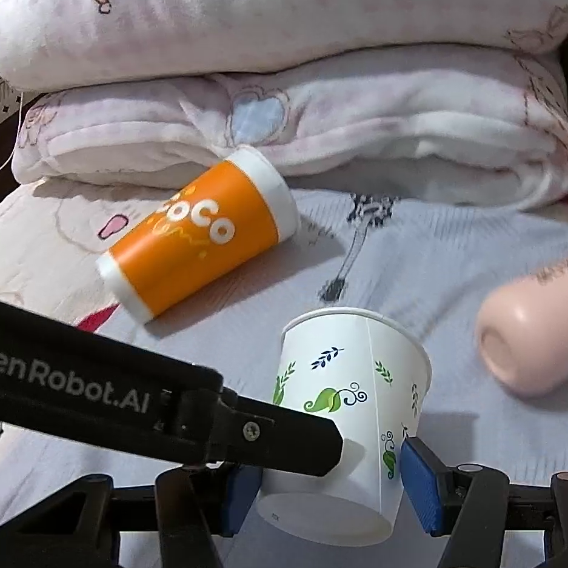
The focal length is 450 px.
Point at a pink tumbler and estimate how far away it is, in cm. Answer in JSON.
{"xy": [545, 325], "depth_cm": 19.8}
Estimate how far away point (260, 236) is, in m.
0.292
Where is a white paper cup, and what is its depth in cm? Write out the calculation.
Location: (350, 366)
Endpoints: (326, 543), (364, 309)
Apparent span = √((364 - 326)² + (543 - 309)²) = 237 px
True span ≈ 8.1 cm
Distance from the camera = focal length × true span / apparent span = 450 × 8.1 / 237 = 15.4 cm
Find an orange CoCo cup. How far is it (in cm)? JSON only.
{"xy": [238, 210], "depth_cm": 27.6}
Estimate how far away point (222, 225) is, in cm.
27.5
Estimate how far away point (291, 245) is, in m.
0.335
